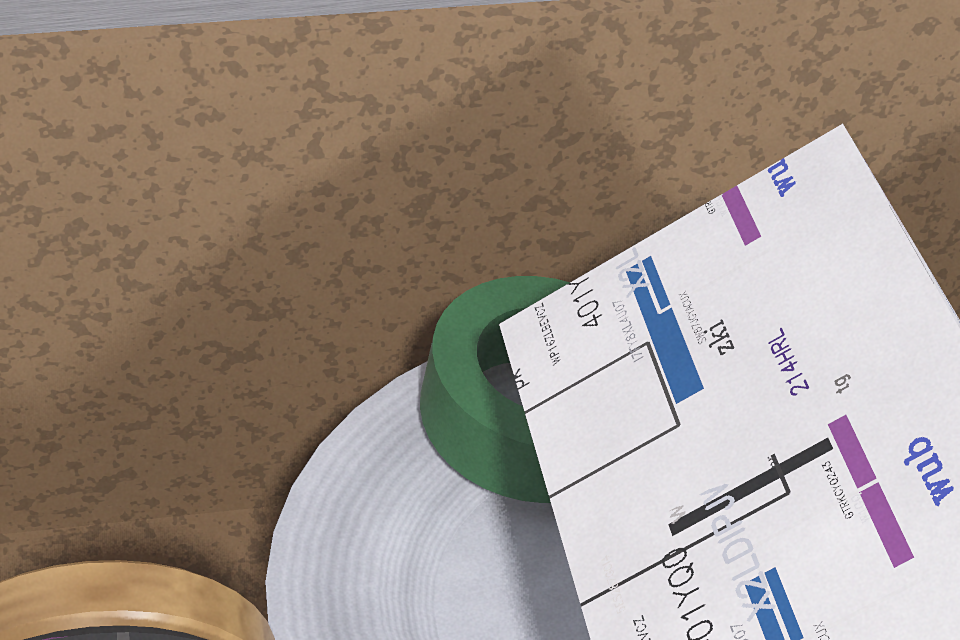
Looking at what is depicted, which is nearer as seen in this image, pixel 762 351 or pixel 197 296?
pixel 762 351

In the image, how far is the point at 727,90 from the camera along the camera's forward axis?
0.472 meters

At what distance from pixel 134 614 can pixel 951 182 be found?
0.260 m

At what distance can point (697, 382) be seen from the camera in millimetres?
344

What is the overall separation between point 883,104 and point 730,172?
4.2 cm

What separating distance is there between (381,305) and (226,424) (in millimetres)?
58

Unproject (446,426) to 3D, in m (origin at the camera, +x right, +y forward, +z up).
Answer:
(-0.007, 0.427, -0.024)

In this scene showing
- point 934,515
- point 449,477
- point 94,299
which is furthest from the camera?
point 94,299

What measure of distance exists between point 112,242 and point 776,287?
190 millimetres

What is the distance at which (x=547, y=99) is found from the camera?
0.464m

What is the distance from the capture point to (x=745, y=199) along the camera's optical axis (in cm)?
36.7

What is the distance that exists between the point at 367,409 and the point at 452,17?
9.3cm

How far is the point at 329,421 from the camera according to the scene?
1.748 feet

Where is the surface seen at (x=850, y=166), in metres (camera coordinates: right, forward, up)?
(0.069, 0.357, 0.028)

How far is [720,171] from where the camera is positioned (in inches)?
19.35

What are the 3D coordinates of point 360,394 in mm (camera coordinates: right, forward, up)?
(-33, 527, -20)

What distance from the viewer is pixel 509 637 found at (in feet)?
1.343

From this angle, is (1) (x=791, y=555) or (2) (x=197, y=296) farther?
(2) (x=197, y=296)

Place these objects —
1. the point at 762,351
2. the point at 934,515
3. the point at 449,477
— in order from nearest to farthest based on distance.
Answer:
the point at 934,515
the point at 762,351
the point at 449,477

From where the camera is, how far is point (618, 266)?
37.4 cm

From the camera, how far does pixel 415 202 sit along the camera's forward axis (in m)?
0.480

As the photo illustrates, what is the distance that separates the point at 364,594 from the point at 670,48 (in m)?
0.150

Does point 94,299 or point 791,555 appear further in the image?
point 94,299
